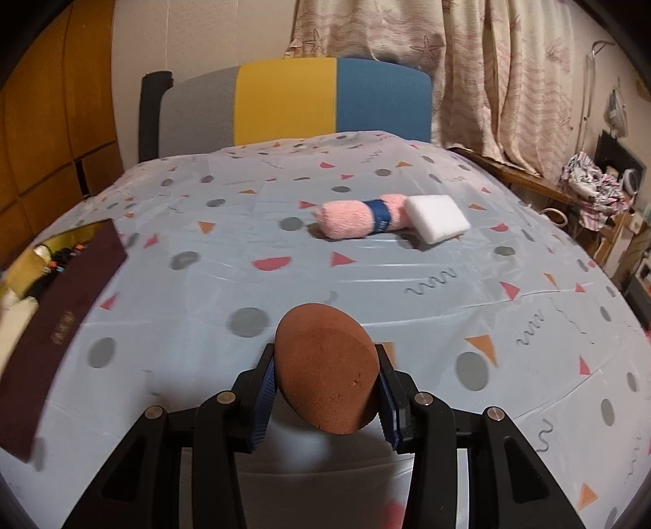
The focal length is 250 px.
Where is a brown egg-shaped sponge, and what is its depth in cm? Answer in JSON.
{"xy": [326, 357], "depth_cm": 9.4}
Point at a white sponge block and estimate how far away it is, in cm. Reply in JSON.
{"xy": [437, 219], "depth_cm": 25.3}
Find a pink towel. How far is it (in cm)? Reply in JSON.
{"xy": [342, 219], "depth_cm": 25.3}
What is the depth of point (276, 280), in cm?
21.7
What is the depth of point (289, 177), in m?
0.46
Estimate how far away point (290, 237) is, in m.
0.27
